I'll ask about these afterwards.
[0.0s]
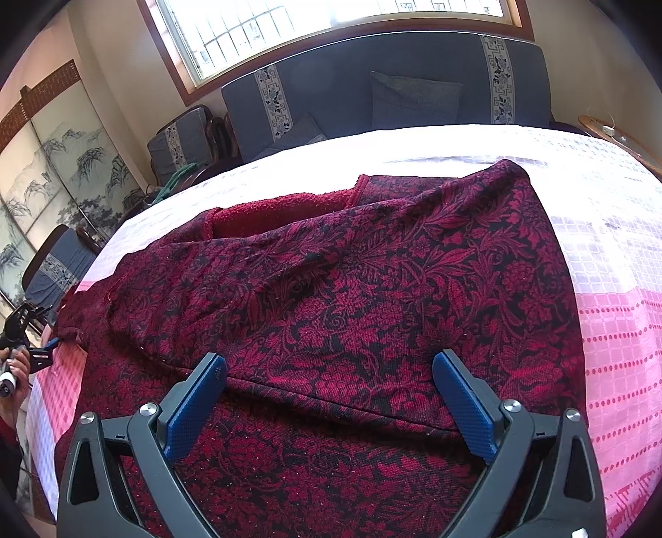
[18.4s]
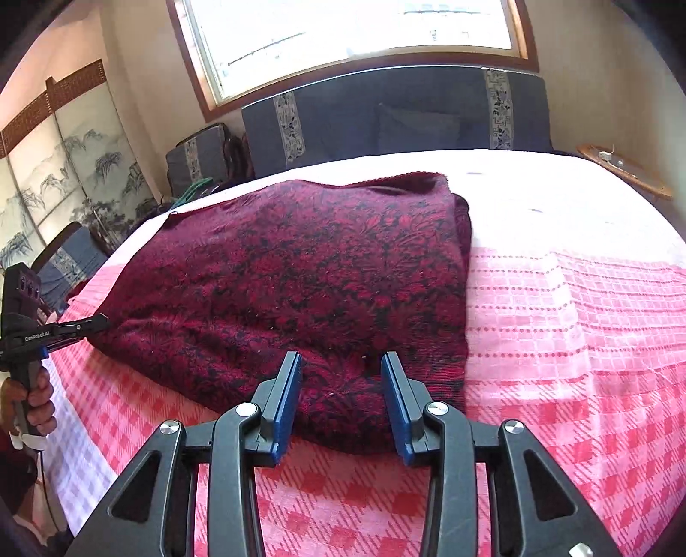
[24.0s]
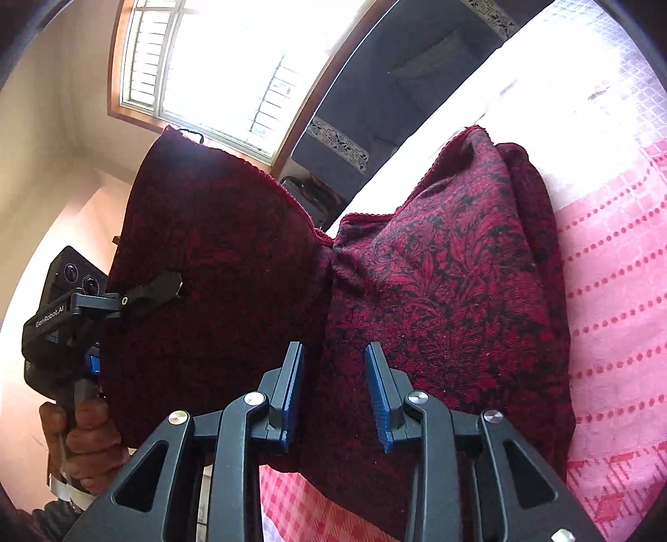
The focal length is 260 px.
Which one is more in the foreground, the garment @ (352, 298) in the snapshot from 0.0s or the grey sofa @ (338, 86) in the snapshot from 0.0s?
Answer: The garment.
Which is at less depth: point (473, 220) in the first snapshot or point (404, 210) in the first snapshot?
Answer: Point (473, 220) in the first snapshot.
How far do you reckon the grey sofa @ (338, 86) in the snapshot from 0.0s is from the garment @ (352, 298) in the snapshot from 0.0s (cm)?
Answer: 108.8 cm.
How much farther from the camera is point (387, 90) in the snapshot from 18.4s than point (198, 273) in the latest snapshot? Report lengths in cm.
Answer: 75.0 cm.
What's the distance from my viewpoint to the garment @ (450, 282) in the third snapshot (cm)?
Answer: 12.4 cm.
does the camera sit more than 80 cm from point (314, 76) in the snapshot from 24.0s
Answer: Yes.
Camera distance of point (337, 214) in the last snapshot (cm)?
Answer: 136.9 cm.
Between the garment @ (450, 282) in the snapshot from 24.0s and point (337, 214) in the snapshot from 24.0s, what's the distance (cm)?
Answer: 130.2 cm.
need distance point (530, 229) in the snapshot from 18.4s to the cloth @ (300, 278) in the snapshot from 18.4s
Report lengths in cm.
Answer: 23.1 cm.
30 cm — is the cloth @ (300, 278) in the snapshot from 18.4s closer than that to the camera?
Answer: Yes.
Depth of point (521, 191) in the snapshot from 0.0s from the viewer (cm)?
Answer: 11.6 cm.
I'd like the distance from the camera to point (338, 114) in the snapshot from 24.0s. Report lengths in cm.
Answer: 104.2 cm.
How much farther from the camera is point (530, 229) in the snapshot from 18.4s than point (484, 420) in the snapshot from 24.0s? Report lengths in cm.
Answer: 15.1 cm.
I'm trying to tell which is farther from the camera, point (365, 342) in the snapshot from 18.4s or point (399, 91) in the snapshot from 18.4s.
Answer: Point (399, 91) in the snapshot from 18.4s.
